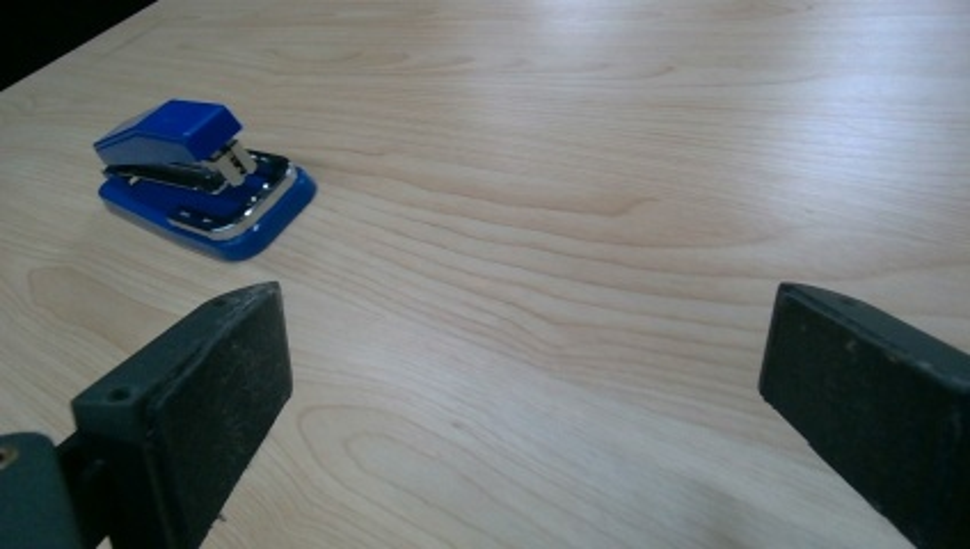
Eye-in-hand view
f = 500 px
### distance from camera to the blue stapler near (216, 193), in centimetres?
22.2 centimetres.

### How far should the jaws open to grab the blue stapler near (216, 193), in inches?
3.5 inches.

